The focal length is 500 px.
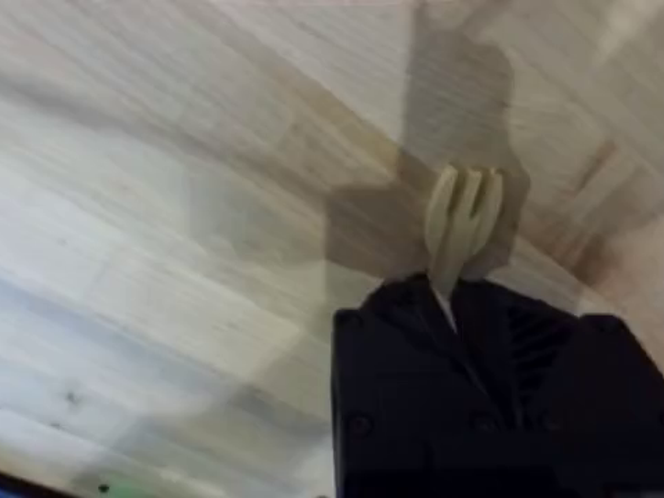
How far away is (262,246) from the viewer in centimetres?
19.9

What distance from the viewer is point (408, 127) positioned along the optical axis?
6.75 inches

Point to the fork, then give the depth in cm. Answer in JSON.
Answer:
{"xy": [462, 223], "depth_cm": 19.9}

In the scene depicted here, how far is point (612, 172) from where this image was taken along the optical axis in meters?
0.181

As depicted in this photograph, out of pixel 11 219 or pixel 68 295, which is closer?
pixel 11 219

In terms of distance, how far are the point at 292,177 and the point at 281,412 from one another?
133mm

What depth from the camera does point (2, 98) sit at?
0.165 metres

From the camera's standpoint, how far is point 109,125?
170 mm

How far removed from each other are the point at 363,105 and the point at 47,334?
0.172m

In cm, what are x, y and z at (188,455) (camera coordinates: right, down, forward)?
(-7.9, 11.4, 27.7)

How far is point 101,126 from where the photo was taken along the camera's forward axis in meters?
0.171

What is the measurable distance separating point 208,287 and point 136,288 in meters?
0.030

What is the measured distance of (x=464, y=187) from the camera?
7.20 inches

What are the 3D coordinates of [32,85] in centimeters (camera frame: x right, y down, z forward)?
(-9.7, -5.3, 16.2)

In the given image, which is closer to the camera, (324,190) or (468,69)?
(468,69)

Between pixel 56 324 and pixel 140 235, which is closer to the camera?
pixel 140 235

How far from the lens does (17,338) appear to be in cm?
22.6

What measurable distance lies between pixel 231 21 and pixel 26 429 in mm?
238
